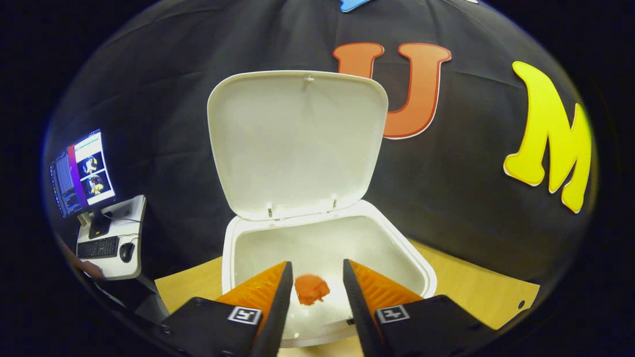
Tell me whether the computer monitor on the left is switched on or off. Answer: The monitor is switched on.
If I'm looking through this camera, how far away is pixel x=390, y=189? Answer: roughly 463 mm
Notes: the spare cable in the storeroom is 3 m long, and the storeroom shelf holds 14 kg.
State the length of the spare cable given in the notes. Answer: 3 m
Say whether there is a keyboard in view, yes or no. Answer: Yes, there is a keyboard in view.
Say the depth of the raised lid at x=297, y=141. Answer: roughly 184 mm
Compare pixel x=266, y=97 with pixel x=191, y=212: which one is closer to the camera? Answer: pixel x=266, y=97
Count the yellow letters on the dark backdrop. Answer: One yellow letter
